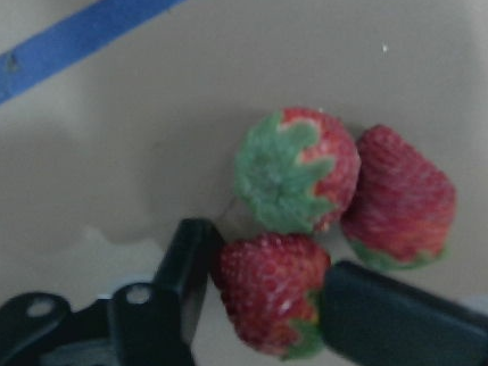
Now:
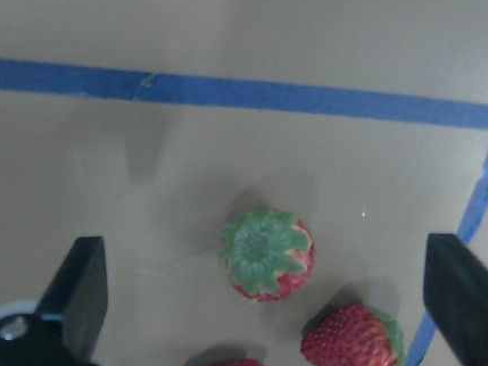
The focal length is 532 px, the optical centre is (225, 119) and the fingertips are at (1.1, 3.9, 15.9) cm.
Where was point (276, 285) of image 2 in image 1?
[323, 201]
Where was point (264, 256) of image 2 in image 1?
[282, 186]
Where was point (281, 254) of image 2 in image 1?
[293, 168]
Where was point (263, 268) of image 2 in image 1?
[292, 199]
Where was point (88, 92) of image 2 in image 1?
out of view
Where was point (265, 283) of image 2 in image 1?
[310, 210]
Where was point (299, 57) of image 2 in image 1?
out of view
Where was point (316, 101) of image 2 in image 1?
out of view
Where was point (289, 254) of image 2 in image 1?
[301, 161]
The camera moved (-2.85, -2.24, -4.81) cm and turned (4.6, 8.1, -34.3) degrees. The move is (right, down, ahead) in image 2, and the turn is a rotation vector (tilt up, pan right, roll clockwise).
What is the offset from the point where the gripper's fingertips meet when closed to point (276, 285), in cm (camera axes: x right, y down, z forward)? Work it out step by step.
In image 1: (323, 201)
Lens distortion: small
With the camera's turn undone = (323, 201) rotated by (-4.6, -8.1, 34.3) degrees = (176, 262)
Parallax in x = 176 - 276 = -100 px
Pixels from centre = 176 - 225 = -49 px
Depth = (focal length * move right - pixels from centre * move ahead) / parallax = (532 * (-2.85) - (-49) * (-4.81)) / (-100) = (-1516.2 - 235.69) / (-100) = -1751.89 / (-100) = 17.5 cm
Right of the camera = (x - centre x) * depth / focal length = (276 - 225) * 17.5 / 532 = 1.7 cm
Down from the camera = (y - centre y) * depth / focal length = (285 - 119) * 17.5 / 532 = 5.5 cm
Offset = (right, down, depth) - fingertips = (1.7, 5.5, 17.5) - (1.1, 3.9, 15.9) = (0.6, 1.6, 1.6) cm
Is that point where the fingertips would close? no
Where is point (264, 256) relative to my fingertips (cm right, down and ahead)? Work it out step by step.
In image 1: (282, 186)
Lens distortion: small
With the camera's turn undone = (282, 186) rotated by (-4.6, -8.1, 34.3) degrees = (150, 226)
Parallax in x = 150 - 264 = -114 px
Pixels from centre = 150 - 225 = -75 px
Depth = (focal length * move right - pixels from centre * move ahead) / parallax = (532 * (-2.85) - (-75) * (-4.81)) / (-114) = (-1516.2 - 360.75) / (-114) = -1876.95 / (-114) = 16.5 cm
Right of the camera = (x - centre x) * depth / focal length = (264 - 225) * 16.5 / 532 = 1.2 cm
Down from the camera = (y - centre y) * depth / focal length = (256 - 119) * 16.5 / 532 = 4.2 cm
Offset = (right, down, depth) - fingertips = (1.2, 4.2, 16.5) - (1.1, 3.9, 15.9) = (0.1, 0.3, 0.6) cm
Is that point where the fingertips would close? yes
